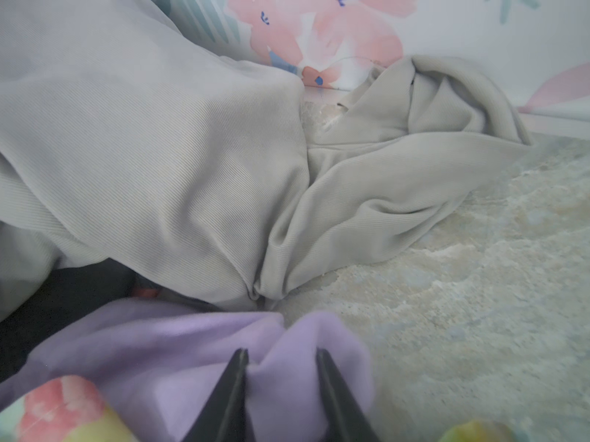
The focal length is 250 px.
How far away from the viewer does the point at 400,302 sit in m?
0.153

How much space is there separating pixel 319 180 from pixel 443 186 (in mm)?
69

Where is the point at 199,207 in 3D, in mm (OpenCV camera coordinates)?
(-49, -6, 123)

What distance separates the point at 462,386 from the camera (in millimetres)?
135

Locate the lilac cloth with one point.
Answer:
(175, 344)

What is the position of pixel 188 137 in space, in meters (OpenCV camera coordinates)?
(-0.053, -0.038, 0.118)

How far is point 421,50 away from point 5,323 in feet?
1.085

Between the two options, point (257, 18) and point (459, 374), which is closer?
point (459, 374)

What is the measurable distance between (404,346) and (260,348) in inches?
3.35

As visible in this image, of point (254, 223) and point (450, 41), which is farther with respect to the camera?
point (450, 41)

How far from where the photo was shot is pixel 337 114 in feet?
0.676

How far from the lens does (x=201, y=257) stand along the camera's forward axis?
0.425 feet

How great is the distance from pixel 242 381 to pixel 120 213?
0.084 metres

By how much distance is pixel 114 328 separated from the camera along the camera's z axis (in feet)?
0.413

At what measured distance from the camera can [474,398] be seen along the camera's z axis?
0.132 meters

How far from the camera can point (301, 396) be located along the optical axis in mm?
74

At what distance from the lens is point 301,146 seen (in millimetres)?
175
